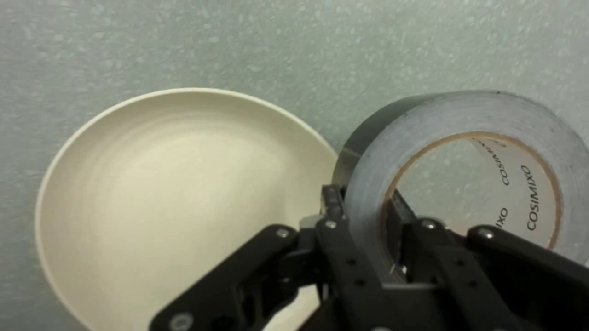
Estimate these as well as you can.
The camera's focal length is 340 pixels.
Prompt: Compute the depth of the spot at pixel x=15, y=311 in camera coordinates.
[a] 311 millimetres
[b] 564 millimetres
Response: a

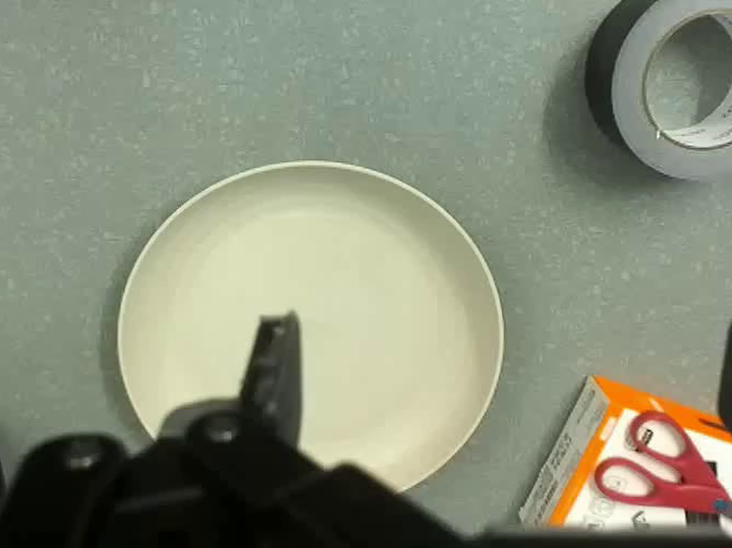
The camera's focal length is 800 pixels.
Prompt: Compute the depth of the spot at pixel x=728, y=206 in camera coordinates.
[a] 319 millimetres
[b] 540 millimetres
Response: b

